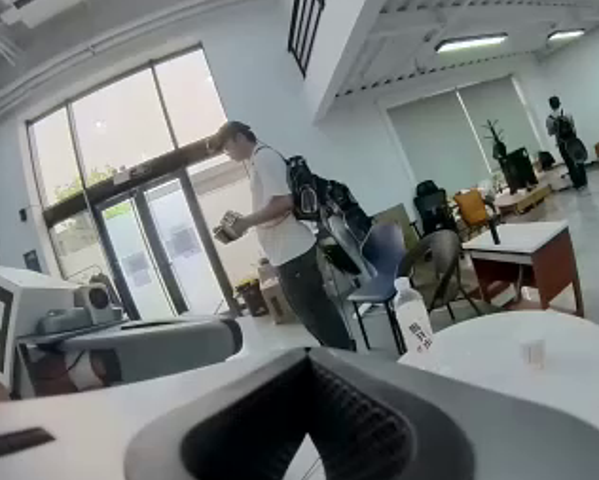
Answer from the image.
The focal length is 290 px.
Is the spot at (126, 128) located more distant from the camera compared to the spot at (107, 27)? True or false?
True
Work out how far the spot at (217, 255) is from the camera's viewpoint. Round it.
I'd say 4.5 m.
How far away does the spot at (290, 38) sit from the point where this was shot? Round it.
Around 3.9 m.
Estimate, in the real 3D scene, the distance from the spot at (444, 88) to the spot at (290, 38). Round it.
My estimate is 2.9 m.
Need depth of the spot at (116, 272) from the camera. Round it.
Estimated at 4.3 m.
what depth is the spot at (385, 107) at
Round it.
Depth: 4.4 m.
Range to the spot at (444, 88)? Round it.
Approximately 4.5 m.
